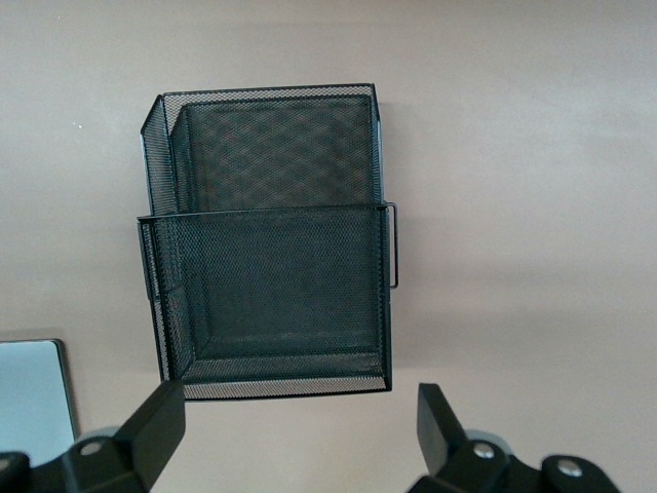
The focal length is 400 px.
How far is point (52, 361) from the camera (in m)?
0.569
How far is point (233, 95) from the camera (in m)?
0.502
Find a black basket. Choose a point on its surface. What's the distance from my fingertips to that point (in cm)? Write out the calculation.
Where the fingertips would meet: at (304, 392), depth ≈ 16.4 cm
Black basket: at (265, 245), depth ≈ 54.2 cm
Forward = object depth - fingertip depth = 54.2 - 16.4 = 37.8 cm
Right of the fingertips ≈ -7.9 cm
Down from the fingertips ≈ -6.3 cm
Straight-line distance = sqrt(forward^2 + right^2 + down^2) = sqrt(37.8^2 + (-7.9)^2 + (-6.3)^2) = 39.1 cm
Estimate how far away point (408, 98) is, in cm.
51.6
